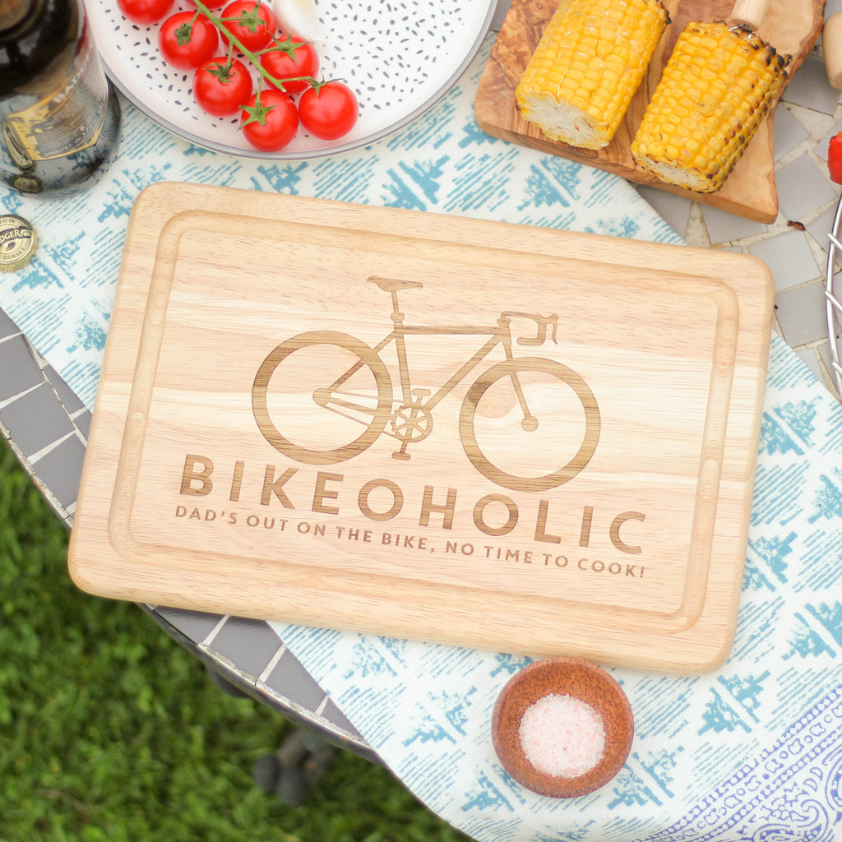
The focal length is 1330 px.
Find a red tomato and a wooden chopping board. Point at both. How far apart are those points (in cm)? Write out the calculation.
Red tomato: pixel (270, 120), depth ≈ 68.1 cm
Wooden chopping board: pixel (437, 446), depth ≈ 68.0 cm
Difference in the image plane ≈ 18.7 cm
Depth difference = 68.1 - 68.0 = 0.1 cm
Total distance = sqrt(difference in the image plane^2 + depth difference^2) = sqrt(18.7^2 + 0.1^2) = 18.7 cm
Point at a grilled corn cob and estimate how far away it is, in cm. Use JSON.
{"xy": [707, 105], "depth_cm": 66.9}
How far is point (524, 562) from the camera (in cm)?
67.4
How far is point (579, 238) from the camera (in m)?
0.694
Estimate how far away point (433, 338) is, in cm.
68.8
